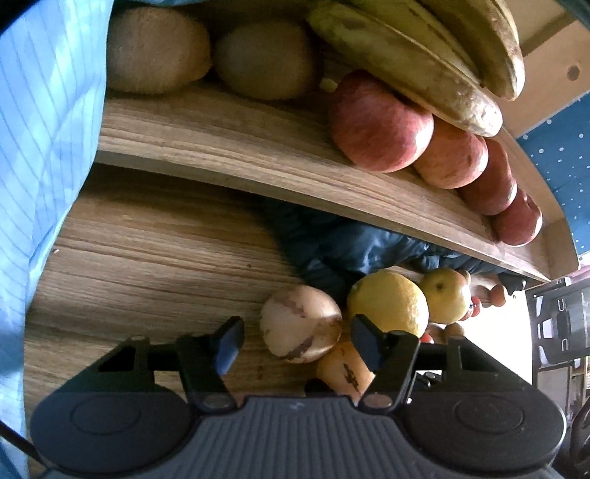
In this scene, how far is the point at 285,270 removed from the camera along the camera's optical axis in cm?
19.4

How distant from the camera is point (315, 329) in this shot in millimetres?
143

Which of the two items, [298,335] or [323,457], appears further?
[298,335]

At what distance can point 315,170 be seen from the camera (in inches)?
5.75

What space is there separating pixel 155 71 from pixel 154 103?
0.066 ft

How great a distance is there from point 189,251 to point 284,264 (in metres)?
0.07

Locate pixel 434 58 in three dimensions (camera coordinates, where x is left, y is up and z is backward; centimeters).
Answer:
(-6.5, 9.4, -9.3)

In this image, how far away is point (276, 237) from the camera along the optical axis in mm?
197

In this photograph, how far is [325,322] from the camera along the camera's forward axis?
0.15 m

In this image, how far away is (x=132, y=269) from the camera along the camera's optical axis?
0.15 meters

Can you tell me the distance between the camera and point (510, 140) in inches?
8.06

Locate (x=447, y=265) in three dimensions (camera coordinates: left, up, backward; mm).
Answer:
(-157, -11, -257)

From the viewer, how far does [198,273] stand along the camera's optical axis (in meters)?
0.17

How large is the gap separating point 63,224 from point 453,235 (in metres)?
0.29

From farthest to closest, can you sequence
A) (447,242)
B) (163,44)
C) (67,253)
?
(447,242), (67,253), (163,44)

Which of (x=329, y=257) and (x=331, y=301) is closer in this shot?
(x=331, y=301)

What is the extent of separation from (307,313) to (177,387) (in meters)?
0.09

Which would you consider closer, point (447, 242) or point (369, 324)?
point (369, 324)

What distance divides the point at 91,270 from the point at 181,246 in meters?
0.06

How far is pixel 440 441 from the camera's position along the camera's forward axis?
43 mm

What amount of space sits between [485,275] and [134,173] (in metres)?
0.44

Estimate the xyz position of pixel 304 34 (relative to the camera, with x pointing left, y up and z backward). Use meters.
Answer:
(-0.003, 0.117, -0.110)

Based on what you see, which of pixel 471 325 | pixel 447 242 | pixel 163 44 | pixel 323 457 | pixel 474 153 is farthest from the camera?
pixel 471 325
